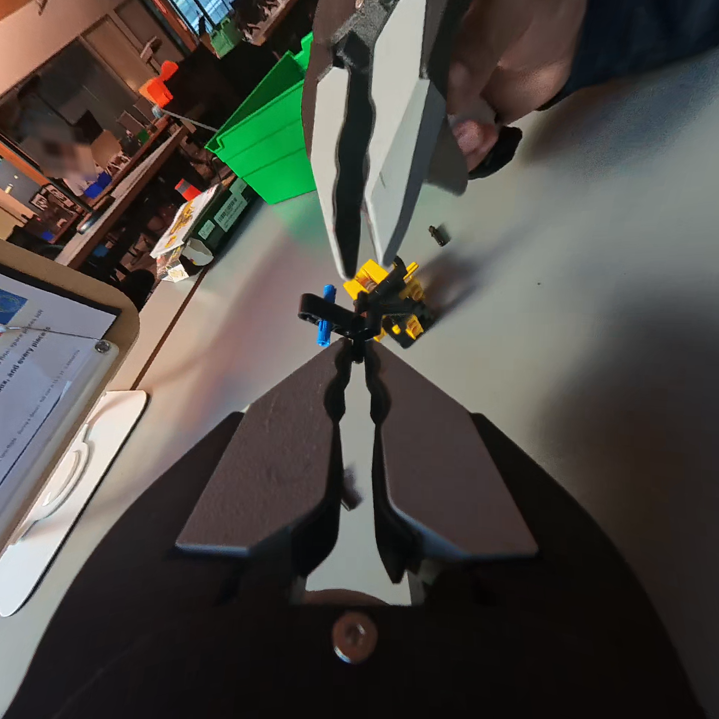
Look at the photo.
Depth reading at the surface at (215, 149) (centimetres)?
49 cm
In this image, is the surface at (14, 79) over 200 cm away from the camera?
yes
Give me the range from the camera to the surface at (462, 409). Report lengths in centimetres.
10 cm
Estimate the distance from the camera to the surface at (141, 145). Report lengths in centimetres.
443 cm
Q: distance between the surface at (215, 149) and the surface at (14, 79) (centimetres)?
730 cm
